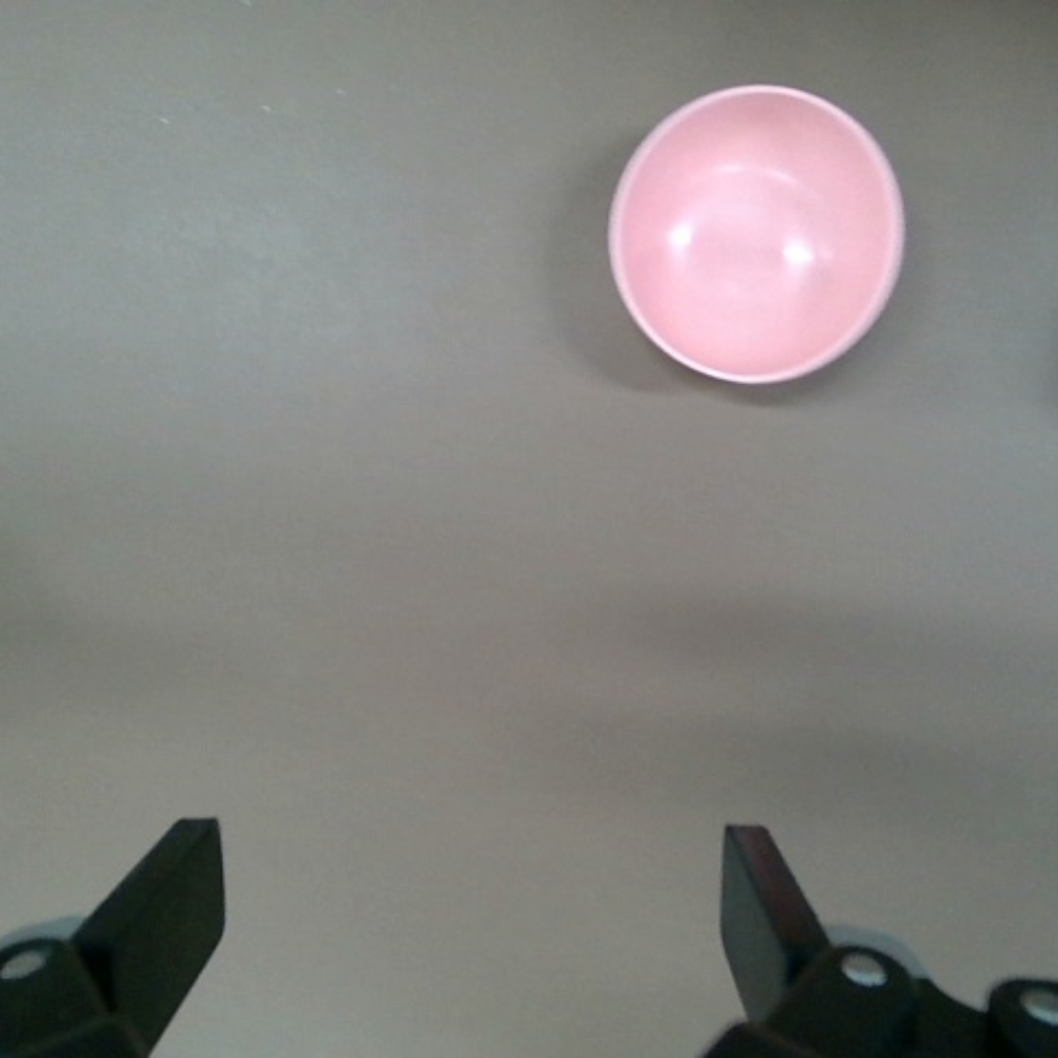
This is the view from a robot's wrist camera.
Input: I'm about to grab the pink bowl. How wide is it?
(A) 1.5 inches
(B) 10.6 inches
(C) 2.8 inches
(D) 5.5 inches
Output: D
